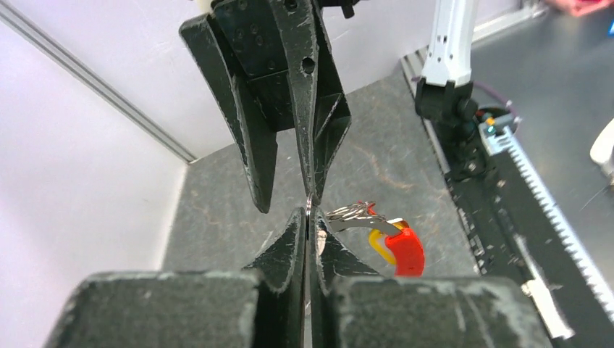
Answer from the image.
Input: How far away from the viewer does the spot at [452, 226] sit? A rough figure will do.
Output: approx. 51cm
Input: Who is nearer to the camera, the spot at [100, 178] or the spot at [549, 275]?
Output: the spot at [549, 275]
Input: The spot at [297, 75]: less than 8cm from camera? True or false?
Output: false
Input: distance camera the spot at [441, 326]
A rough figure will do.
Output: approx. 3cm
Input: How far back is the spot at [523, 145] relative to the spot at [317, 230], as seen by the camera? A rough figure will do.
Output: approx. 42cm
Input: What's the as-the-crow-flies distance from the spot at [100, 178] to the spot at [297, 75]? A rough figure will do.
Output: approx. 77cm
